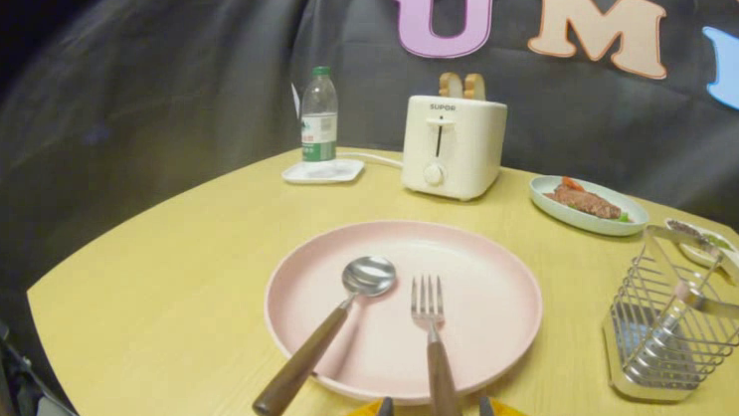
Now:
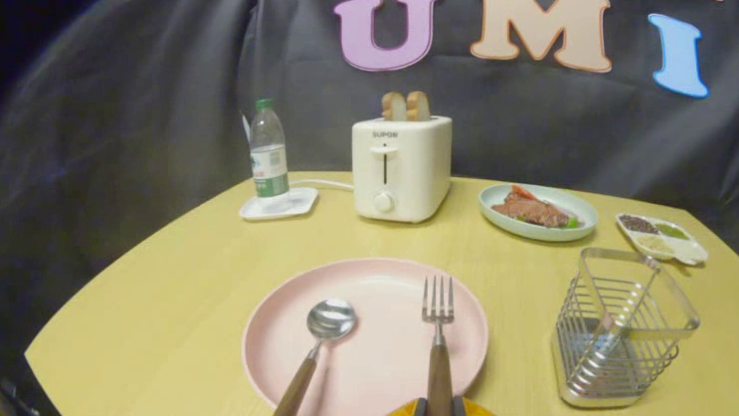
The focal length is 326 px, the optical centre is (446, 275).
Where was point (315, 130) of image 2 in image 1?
[365, 112]
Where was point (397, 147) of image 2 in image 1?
[453, 120]
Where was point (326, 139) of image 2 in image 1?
[376, 122]
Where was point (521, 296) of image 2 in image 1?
[570, 279]
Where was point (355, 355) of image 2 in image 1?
[390, 316]
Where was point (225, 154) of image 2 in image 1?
[273, 122]
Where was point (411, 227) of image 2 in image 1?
[458, 204]
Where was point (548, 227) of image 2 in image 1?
[600, 217]
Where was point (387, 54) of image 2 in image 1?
[444, 42]
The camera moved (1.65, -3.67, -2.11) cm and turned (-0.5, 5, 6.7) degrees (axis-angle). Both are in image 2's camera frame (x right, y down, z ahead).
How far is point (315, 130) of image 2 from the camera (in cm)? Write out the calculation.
Same point in image 1: (365, 112)
Lens distortion: too large to triangulate
Depth ≈ 74.9 cm
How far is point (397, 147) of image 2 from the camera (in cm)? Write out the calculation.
Same point in image 1: (453, 120)
Lens distortion: too large to triangulate
Depth ≈ 40.2 cm
